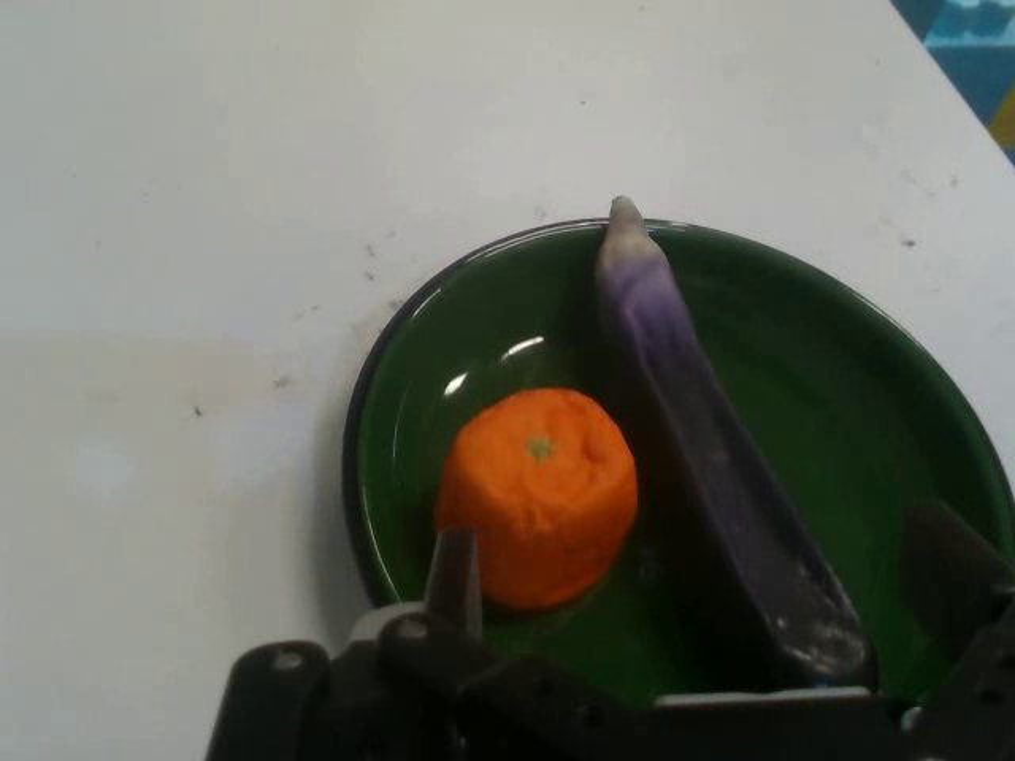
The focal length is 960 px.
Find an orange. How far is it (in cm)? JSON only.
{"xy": [540, 497], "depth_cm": 27.8}
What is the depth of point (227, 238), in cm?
38.4
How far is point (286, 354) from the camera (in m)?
0.355
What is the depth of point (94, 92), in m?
0.423
